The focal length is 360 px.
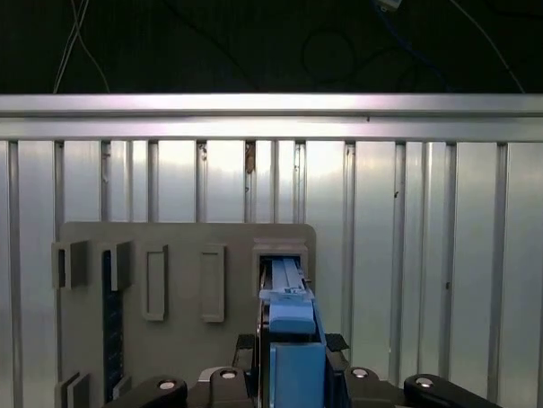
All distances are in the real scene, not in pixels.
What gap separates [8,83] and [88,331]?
1206 millimetres

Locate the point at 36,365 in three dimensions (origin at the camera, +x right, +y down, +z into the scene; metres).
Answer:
(-0.202, 0.138, 0.297)

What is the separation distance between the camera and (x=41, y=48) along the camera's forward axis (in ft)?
3.722

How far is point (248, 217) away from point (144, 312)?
11.0 centimetres

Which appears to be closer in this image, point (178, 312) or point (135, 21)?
point (178, 312)

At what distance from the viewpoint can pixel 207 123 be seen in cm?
29.0

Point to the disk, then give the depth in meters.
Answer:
[293, 351], 0.129 meters

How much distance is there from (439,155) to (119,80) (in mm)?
1092

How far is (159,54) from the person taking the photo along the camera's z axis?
111.3cm

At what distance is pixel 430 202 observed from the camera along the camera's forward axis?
287 mm

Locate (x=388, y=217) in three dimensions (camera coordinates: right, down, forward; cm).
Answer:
(9.4, 1.1, 28.8)

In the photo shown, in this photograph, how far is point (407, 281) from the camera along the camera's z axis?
0.944ft

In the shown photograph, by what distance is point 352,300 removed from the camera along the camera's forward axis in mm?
289

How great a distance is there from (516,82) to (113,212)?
1.241 metres

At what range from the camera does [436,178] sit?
0.286 metres

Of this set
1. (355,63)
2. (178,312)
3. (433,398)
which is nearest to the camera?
(433,398)

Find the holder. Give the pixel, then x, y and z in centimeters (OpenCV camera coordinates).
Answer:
[187, 248], at (-6.7, 3.5, 28.3)

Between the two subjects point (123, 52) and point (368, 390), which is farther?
point (123, 52)

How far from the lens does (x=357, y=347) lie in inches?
11.38
